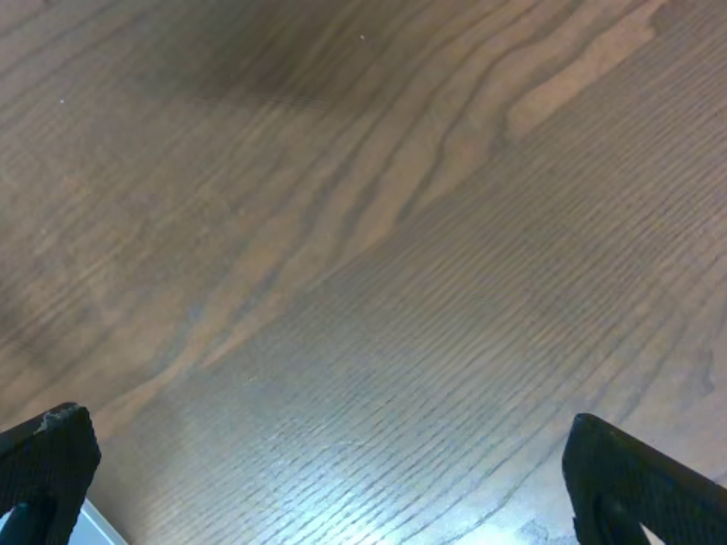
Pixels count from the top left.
Prompt: Is pixel 647,252 less than 0.5 meters away from where the picture was taken? Write 1 for yes and 0 for no.
Response: 1

Prompt: Is pixel 630,221 less than 0.5 meters away from where the picture was taken? Write 1 for yes and 0 for no.
Response: 1

Prompt: Is pixel 614,174 less than 0.59 meters away from where the picture was taken? Write 1 for yes and 0 for no.
Response: 1

Prompt: Is pixel 405,96 less than 0.2 meters away from where the picture was taken? Write 1 for yes and 0 for no.
Response: 0

Prompt: Is pixel 14,124 less than 0.56 meters away from where the picture was taken? Write 1 for yes and 0 for no.
Response: 1

Prompt: Is pixel 374,312 less than 0.1 meters away from where the picture was taken? Write 1 for yes and 0 for no.
Response: 0

